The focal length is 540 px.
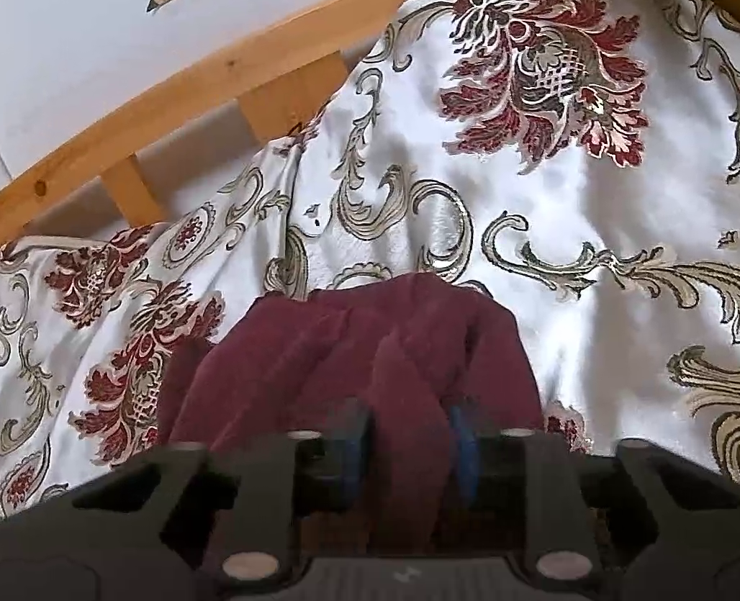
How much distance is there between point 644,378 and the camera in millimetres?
174

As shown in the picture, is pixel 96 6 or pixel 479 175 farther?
pixel 96 6

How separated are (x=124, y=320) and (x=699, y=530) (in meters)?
0.47

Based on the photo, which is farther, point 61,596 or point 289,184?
point 289,184

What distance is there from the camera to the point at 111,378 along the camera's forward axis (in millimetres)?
396

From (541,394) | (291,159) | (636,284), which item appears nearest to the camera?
(541,394)

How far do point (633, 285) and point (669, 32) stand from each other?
19.8 centimetres

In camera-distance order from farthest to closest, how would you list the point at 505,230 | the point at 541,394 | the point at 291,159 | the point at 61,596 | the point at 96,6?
the point at 96,6 > the point at 291,159 > the point at 505,230 > the point at 541,394 > the point at 61,596

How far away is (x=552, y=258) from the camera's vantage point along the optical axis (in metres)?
0.25

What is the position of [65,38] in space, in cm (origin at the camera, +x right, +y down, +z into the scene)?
(-37.9, -31.3, 52.1)

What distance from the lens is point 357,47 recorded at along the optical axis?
1.646ft

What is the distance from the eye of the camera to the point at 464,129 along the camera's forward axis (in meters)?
0.31

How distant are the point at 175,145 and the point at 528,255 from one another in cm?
45.0

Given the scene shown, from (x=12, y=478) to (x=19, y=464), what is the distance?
15 mm

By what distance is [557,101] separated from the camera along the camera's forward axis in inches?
11.25

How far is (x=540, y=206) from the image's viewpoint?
0.878ft

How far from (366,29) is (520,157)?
0.937ft

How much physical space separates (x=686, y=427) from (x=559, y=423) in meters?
0.04

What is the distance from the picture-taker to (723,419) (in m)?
0.14

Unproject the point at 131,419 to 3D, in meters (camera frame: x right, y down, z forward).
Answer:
(-0.177, 0.088, 0.363)

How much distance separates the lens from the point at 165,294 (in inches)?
17.20

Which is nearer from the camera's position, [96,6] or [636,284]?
[636,284]

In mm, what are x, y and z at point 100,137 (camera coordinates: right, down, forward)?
(-304, -178, 527)
